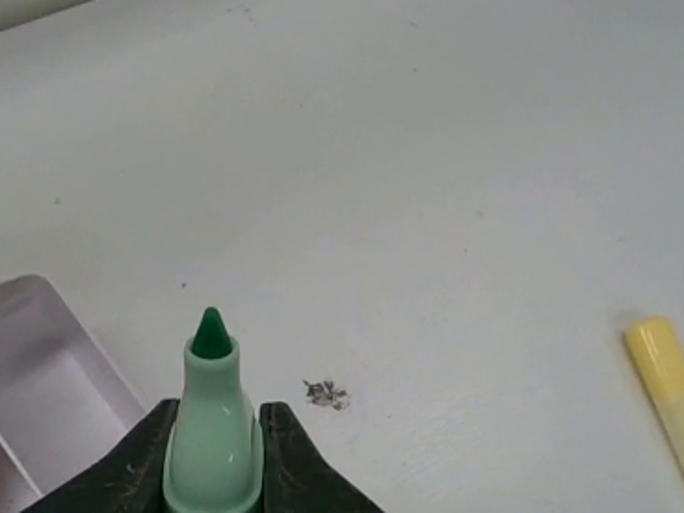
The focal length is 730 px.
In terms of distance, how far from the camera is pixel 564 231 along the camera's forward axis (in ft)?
1.39

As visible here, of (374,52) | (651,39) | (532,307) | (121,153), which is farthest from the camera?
(651,39)

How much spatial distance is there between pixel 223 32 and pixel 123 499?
37.3 centimetres

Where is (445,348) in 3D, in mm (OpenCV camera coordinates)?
(51, 47, 373)

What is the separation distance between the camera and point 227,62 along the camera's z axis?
0.41 metres

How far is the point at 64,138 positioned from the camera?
366mm

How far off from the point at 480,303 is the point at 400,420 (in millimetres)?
80

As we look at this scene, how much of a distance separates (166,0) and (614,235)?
287 millimetres

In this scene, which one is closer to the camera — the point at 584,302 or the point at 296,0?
the point at 584,302

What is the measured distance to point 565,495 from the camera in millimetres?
356

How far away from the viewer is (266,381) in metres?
0.34

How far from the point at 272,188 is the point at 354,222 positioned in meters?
0.05

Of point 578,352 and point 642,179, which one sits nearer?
point 578,352

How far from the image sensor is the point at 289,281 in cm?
36.6

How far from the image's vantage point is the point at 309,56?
1.416 feet

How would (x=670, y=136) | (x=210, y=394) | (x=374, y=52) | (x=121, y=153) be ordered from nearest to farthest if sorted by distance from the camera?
1. (x=210, y=394)
2. (x=121, y=153)
3. (x=374, y=52)
4. (x=670, y=136)

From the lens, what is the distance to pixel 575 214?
43.2 centimetres

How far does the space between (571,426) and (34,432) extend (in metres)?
0.26

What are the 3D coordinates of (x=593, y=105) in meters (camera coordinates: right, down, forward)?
(0.150, -0.090, 0.473)

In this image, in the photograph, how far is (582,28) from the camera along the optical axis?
499 mm

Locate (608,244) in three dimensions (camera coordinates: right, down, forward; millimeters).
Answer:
(147, -5, 429)

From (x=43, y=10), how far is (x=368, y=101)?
0.19 metres

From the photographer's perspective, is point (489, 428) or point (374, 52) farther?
point (374, 52)
